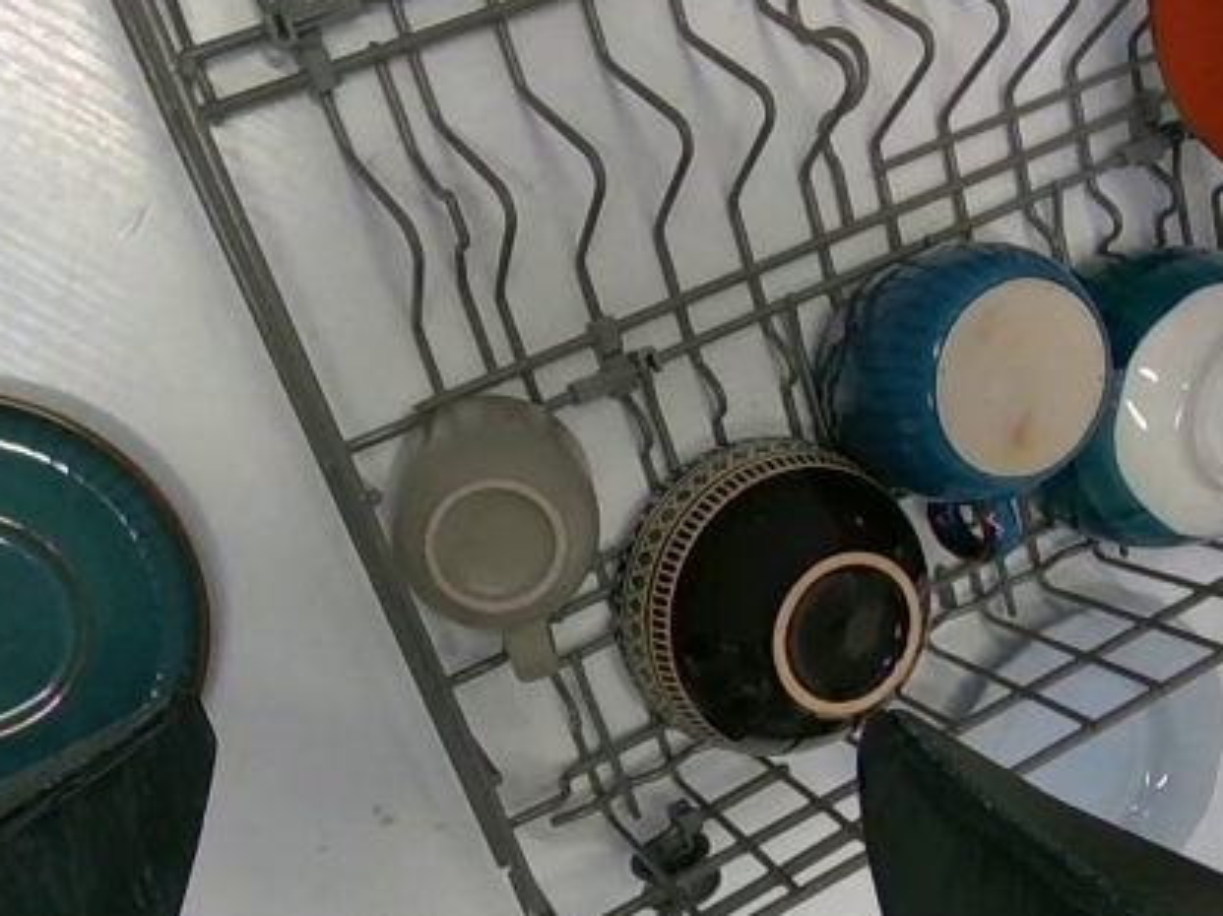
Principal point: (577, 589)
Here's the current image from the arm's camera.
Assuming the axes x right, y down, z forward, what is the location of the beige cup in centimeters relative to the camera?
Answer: (-2.3, -2.6, 32.2)
